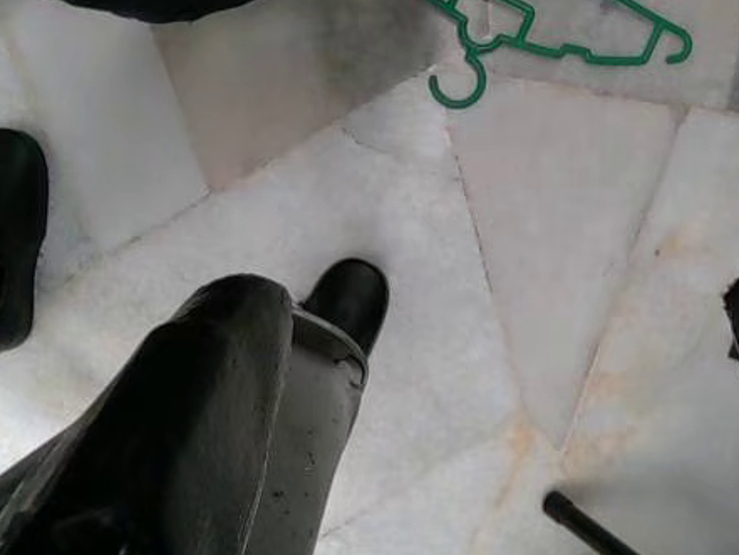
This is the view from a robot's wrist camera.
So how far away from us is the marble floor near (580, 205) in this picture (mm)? Approximately 625 mm.
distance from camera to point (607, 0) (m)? Approximately 0.598 m.
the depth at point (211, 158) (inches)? Approximately 24.3 in.
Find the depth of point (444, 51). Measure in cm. Approximately 60.2 cm.
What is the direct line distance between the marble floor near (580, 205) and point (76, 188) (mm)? Approximately 468 mm.
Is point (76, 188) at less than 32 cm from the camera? No.
